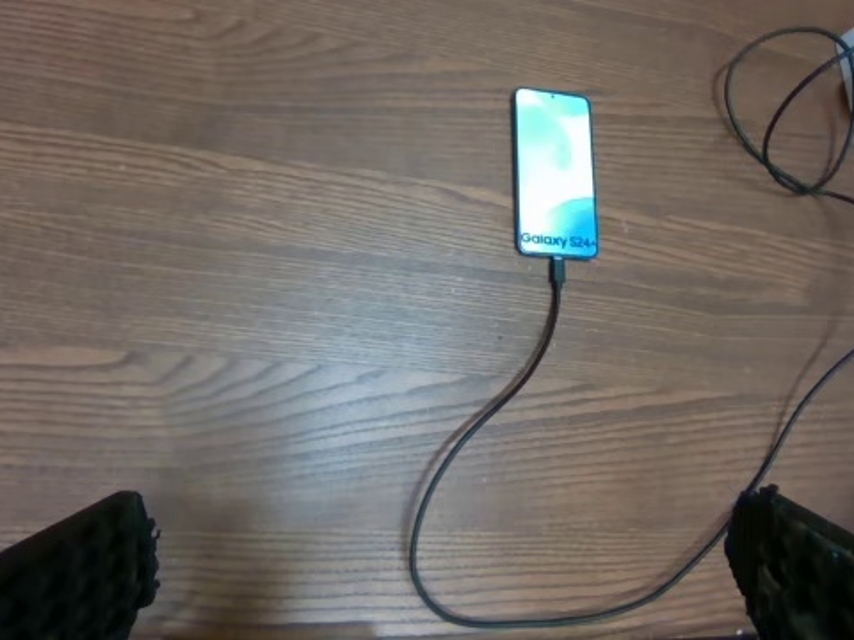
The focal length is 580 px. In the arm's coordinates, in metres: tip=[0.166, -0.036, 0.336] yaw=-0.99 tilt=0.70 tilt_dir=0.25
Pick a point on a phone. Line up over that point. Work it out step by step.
Phone: at (557, 219)
Going straight down, the gripper lands at: (301, 457)
Gap right in the image ~ 0.208 m
Gap up in the image ~ 0.203 m
Image right, in the arm's axes = (cos(yaw), sin(yaw)) = (cos(-0.99), sin(-0.99)) = (0.549, -0.836)
Image up, in the arm's axes = (-sin(yaw), cos(yaw)) = (0.836, 0.549)
Move = gap right * image right + gap up * image up = 0.208 * (0.549, -0.836) + 0.203 * (0.836, 0.549) = (0.284, -0.062) m
New position = tip + move = (0.166, -0.036) + (0.284, -0.062) = (0.450, -0.098) m
Distance to move = sqrt(0.284**2 + (-0.062)**2) = 0.291 m
Lined up to begin with (within 0.02 m)? 0.291 >= 0.02, so no
